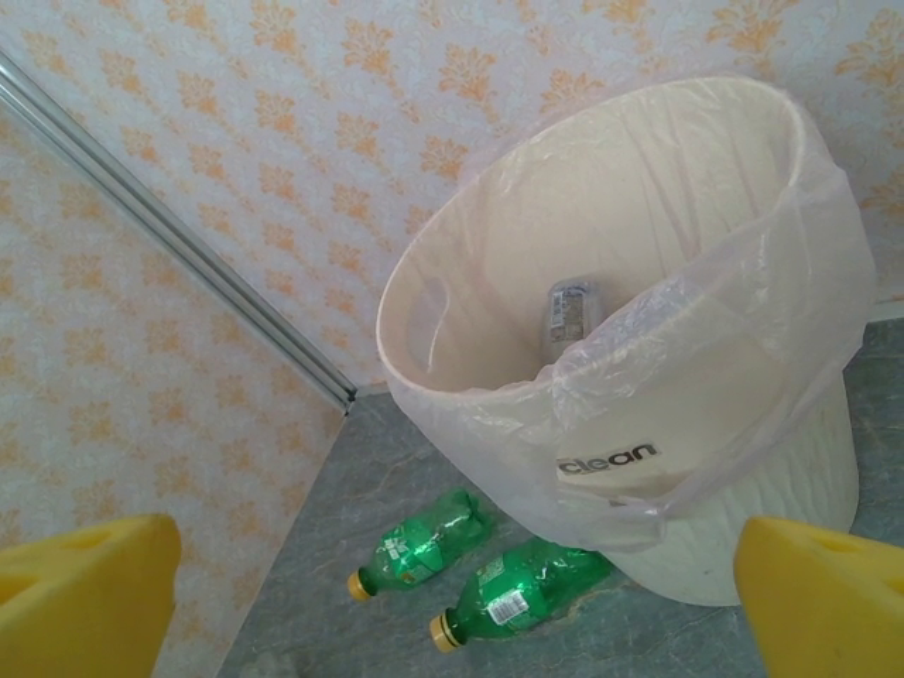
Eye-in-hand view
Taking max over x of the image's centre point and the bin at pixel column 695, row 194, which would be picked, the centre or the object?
The object
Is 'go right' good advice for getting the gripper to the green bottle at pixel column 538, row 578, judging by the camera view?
Yes
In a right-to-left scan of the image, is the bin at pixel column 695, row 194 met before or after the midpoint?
Before
